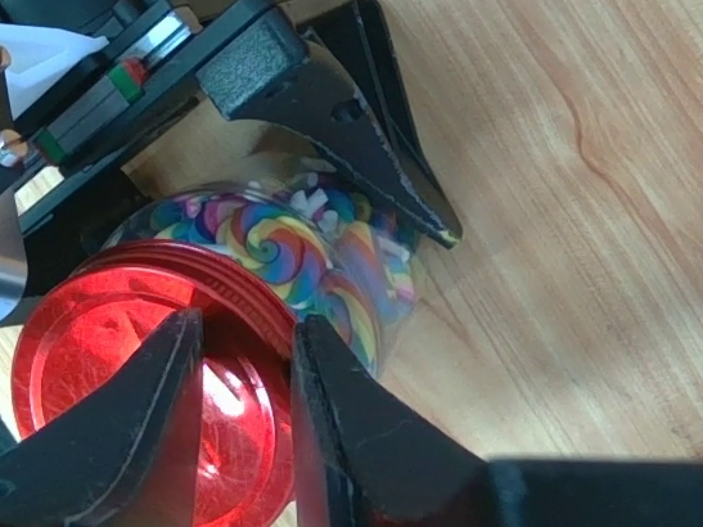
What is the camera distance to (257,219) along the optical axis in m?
0.196

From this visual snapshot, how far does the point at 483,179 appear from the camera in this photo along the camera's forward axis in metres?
0.261

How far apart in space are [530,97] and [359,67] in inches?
2.11

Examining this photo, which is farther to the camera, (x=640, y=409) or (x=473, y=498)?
(x=640, y=409)

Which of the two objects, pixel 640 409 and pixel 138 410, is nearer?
pixel 138 410

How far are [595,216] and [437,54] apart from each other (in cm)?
6.7

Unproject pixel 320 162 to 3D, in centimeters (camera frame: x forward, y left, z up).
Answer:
(23.9, 0.9, 2.9)

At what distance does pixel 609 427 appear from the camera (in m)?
0.274

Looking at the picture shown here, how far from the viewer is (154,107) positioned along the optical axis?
173 millimetres

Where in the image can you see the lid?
(99, 357)

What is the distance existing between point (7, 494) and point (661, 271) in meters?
0.223

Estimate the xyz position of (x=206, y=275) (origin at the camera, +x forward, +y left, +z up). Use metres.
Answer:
(0.147, 0.026, -0.002)

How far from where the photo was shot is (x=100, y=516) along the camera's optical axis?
0.200ft

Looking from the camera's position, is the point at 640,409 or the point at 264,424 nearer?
the point at 264,424

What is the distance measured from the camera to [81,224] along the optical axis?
0.228 m

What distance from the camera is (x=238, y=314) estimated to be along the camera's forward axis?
0.145 meters

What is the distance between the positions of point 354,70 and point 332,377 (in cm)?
14.1

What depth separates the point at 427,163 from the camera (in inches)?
10.25
